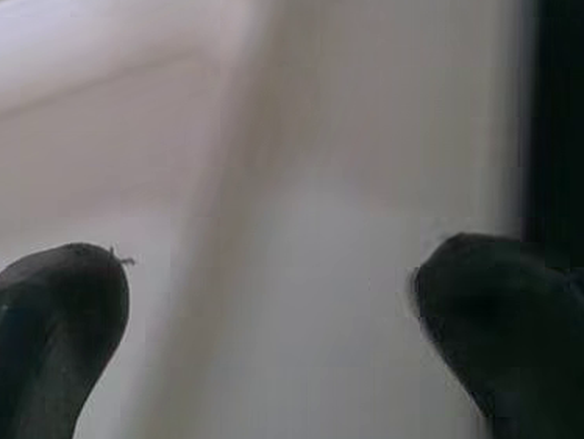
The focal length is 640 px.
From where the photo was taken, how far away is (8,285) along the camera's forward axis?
73 millimetres

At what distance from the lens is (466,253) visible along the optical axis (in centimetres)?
8.9

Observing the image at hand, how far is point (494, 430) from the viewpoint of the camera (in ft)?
0.291

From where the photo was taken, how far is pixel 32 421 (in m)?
0.062

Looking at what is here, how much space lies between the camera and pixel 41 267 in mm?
79

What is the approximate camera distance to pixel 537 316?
0.252 feet

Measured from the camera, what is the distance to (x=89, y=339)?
8.4 cm

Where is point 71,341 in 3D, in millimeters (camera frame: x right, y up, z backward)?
(-28, -15, -77)

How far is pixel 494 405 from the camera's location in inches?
3.38

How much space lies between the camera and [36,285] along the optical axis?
74mm

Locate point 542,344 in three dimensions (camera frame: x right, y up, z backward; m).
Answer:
(0.029, -0.015, -0.077)

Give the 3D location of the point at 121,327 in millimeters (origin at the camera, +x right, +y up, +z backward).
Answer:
(-27, -17, -97)
